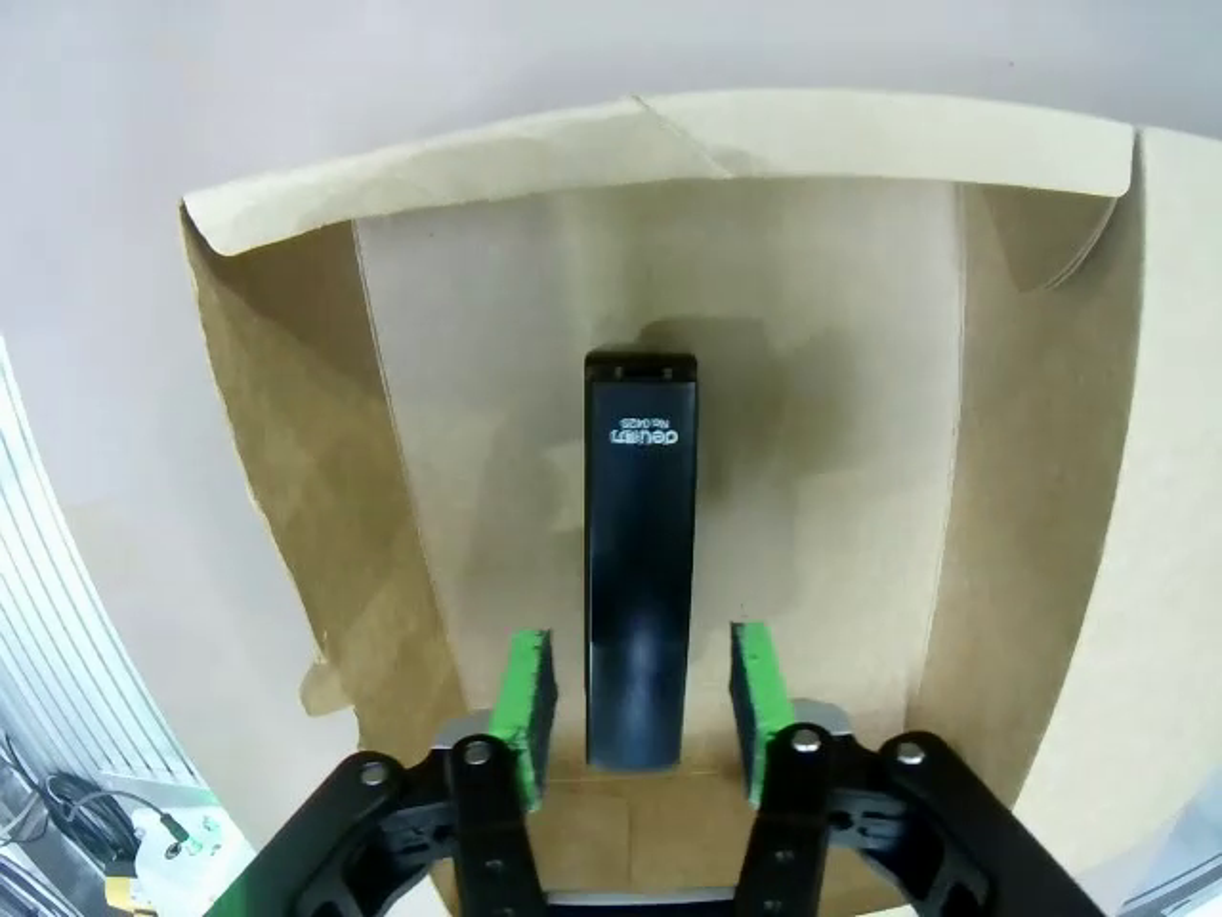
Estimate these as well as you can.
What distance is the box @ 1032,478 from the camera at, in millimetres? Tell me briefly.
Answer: The distance between the lens and the box @ 1032,478 is 164 millimetres.
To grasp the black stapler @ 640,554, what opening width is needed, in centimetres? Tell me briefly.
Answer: The span of the black stapler @ 640,554 from edge to edge is 2.8 centimetres.
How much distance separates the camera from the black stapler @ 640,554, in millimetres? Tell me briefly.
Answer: From where the picture was taken, the black stapler @ 640,554 is about 177 millimetres away.
